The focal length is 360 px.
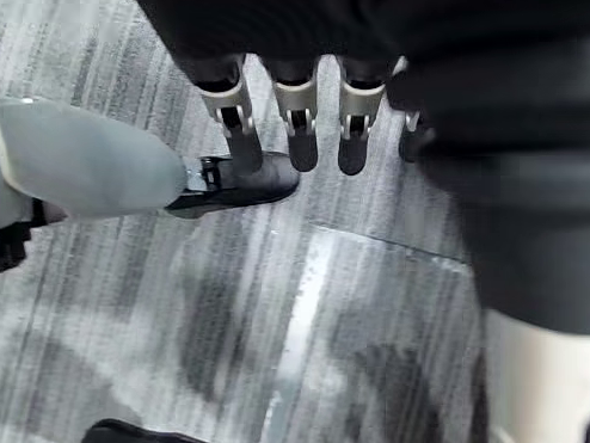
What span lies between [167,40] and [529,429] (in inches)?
4.33

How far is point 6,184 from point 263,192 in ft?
1.079

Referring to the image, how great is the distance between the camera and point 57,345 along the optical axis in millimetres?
535

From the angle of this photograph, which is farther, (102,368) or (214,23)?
(102,368)

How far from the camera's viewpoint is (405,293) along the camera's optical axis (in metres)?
0.516

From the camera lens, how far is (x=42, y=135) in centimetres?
18.8

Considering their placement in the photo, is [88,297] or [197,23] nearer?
[197,23]

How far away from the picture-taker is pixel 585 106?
0.149 feet

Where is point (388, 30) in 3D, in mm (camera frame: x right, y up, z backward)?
(16, 32, -60)

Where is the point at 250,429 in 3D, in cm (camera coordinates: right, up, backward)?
(-6.3, -29.7, -52.2)

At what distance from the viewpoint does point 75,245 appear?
53.2 centimetres

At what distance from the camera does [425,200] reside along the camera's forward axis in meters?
0.511

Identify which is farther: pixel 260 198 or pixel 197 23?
pixel 260 198

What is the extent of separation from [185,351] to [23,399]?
0.783 ft

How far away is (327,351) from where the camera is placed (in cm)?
52.1

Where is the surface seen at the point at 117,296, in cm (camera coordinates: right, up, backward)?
(-24.9, -10.7, -53.1)

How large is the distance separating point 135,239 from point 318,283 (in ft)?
0.873

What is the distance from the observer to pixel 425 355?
514mm

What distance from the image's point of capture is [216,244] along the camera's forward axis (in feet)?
1.718

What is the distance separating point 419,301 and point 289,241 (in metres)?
0.208

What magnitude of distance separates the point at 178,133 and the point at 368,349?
41.1cm
